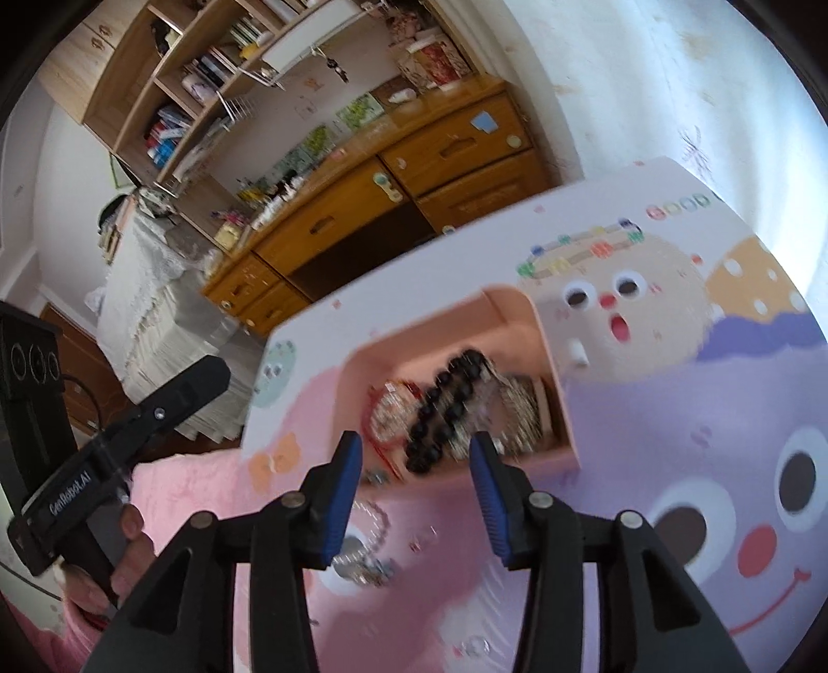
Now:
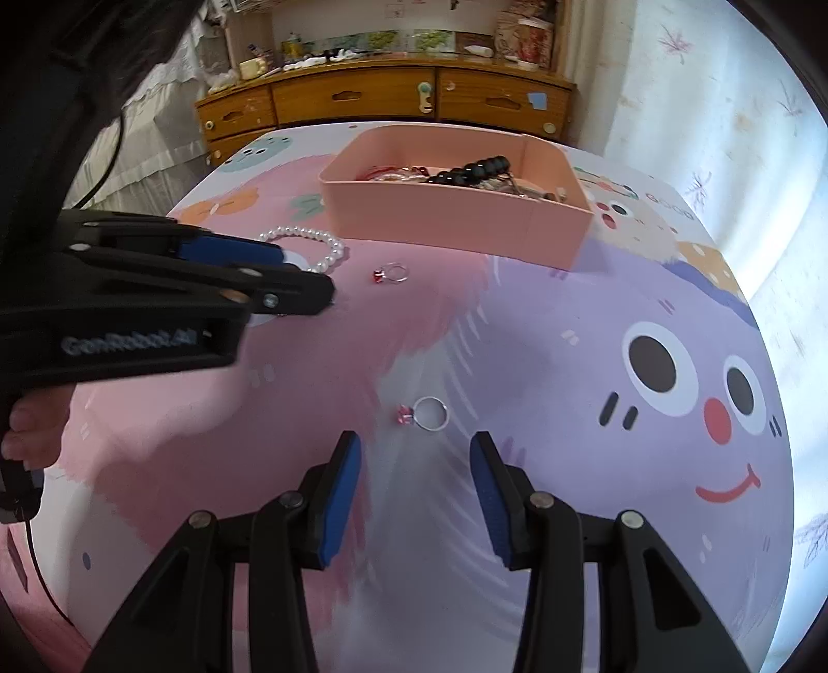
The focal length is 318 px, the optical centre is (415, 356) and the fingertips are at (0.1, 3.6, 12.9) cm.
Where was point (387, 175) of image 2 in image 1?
[385, 400]
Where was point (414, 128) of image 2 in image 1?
[380, 341]
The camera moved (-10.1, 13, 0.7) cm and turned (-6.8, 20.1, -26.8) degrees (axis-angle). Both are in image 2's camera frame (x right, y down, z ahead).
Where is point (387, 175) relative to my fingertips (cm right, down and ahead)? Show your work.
In image 1: (385, 400)
Lens distortion: too large to triangulate
Estimated depth: about 24.5 cm
Right of the camera: about -2.4 cm
Down from the camera: about -15.9 cm
From the fingertips = (right, down, depth) - fingertips = (-2.4, -15.9, 24.5) - (0.1, 3.6, 12.9) = (-2.5, -19.5, 11.6) cm
Is that point where the fingertips would close? no
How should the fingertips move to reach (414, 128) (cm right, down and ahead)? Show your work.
In image 1: (380, 341)
Lens distortion: significant, but it mostly cancels in the depth
With the camera's turn undone = (380, 341) rotated by (6.8, -20.1, 26.8) degrees = (282, 256)
Disparity in x = 282 - 414 = -132 px
Pixels from centre = 282 - 415 = -133 px
Depth = (focal length * move right - pixels from centre * move ahead) / disparity = (318 * (-10.1) - (-133) * 0.7) / (-132) = (-3211.8 - (-93.1)) / (-132) = -3118.7 / (-132) = 23.6 cm
Right of the camera: about -0.1 cm
Down from the camera: about -20.9 cm
From the fingertips = (right, down, depth) - fingertips = (-0.1, -20.9, 23.6) - (0.1, 3.6, 12.9) = (-0.2, -24.5, 10.7) cm
Is that point where the fingertips would close? no
